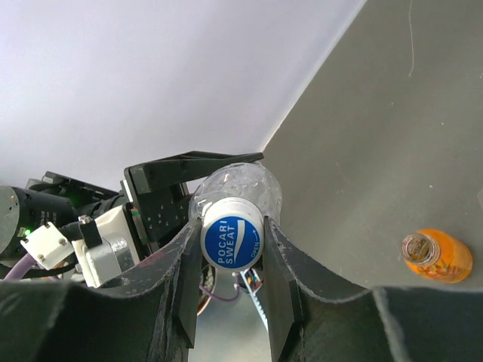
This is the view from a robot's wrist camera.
- Using pixel coordinates with the origin at the top-left corner, does the white cap located at (232,231) have a larger x value than the squat orange bottle located at (435,256)?
- No
- Suppose a cable pulls the squat orange bottle located at (435,256) and the white cap located at (232,231) toward the lens at the same speed. Does the white cap located at (232,231) arrive first?
- Yes
- If this picture were projected onto a screen, which side would the squat orange bottle located at (435,256) be on for the audience in front: left or right?
- Right
- Would a depth camera at this viewpoint give the white cap located at (232,231) a lesser depth reading than the squat orange bottle located at (435,256)?
- Yes
